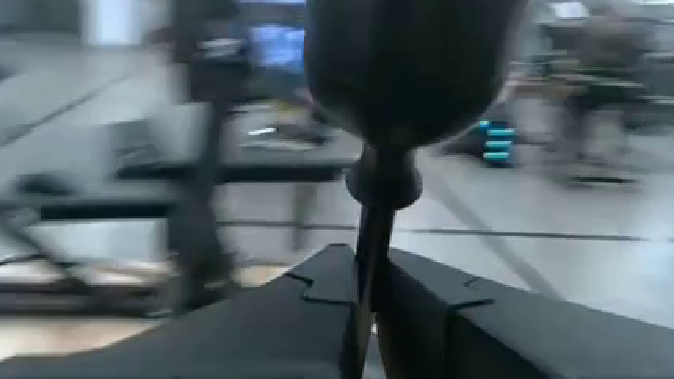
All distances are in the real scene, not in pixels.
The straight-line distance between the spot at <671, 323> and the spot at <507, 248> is 3.2 ft.
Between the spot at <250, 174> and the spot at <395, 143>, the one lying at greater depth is the spot at <250, 174>.
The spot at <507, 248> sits 11.1 ft from the camera.
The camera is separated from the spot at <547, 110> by 17.0 ft.
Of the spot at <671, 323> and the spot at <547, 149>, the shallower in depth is the spot at <671, 323>.
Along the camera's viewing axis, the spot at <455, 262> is 10.2 ft out.
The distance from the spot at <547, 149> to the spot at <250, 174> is 15.6 ft.
